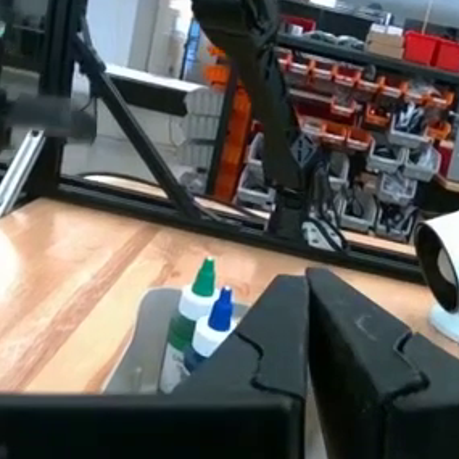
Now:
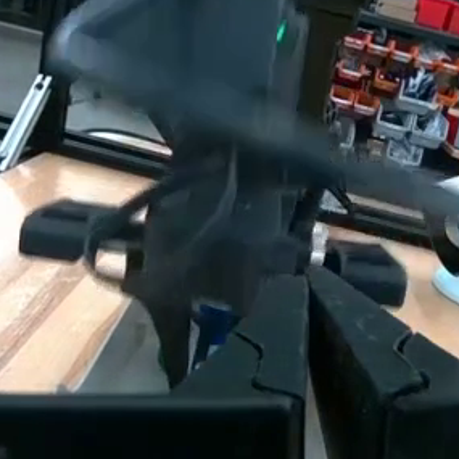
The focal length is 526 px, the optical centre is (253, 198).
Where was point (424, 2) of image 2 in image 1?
[411, 39]
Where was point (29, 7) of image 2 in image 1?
[26, 50]
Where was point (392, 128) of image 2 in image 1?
[385, 161]
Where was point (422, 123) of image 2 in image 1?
[415, 156]
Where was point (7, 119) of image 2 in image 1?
[3, 166]
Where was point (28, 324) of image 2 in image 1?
[22, 376]
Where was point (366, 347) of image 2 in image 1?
on the gripper
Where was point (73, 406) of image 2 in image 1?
on the gripper
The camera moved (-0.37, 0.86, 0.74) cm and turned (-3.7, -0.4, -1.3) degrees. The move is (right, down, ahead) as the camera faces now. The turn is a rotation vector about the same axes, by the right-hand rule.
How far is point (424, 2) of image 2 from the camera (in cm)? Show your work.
Same point in image 1: (411, 39)
Lens distortion: small
Corrected for the turn = (411, 39) rotated by (3.7, 0.4, 1.3) degrees = (423, 5)
Parallax in y = 5 - 2 = 3 px, too small to triangulate
Depth ≈ 209.7 cm
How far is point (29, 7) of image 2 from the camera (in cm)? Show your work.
Same point in image 1: (26, 50)
Lens distortion: small
Corrected for the turn = (26, 50) rotated by (3.7, 0.4, 1.3) degrees = (30, 8)
Parallax in x = 30 - 29 = 1 px, too small to triangulate
Depth ≈ 443.8 cm
